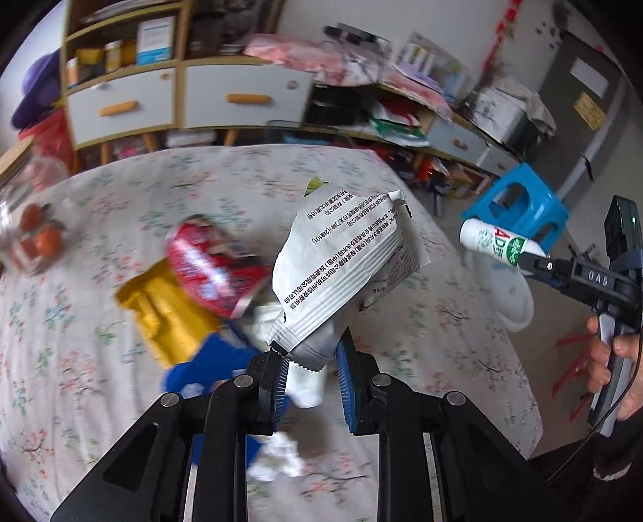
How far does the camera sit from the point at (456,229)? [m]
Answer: 1.015
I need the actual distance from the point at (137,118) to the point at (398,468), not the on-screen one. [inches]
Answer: 34.4
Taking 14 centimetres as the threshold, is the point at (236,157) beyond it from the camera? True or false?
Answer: True.
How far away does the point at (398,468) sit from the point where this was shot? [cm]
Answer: 4.1
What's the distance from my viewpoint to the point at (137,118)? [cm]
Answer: 49.0
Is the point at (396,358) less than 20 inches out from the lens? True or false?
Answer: True.
